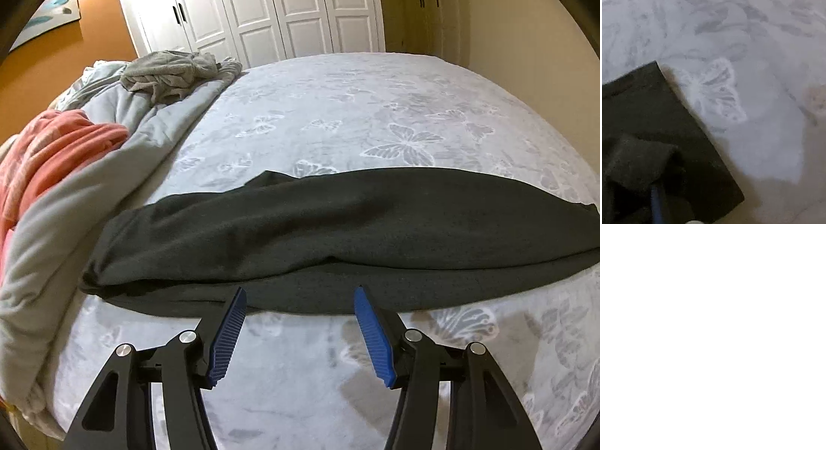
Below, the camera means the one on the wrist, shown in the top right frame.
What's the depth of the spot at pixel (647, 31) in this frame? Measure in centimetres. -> around 21 centimetres
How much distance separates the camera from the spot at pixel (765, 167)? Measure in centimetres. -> around 16 centimetres
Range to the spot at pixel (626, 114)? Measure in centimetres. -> around 16 centimetres
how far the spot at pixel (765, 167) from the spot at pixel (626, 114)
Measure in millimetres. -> around 97 millimetres
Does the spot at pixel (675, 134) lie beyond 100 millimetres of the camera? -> yes
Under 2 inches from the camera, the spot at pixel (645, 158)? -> no
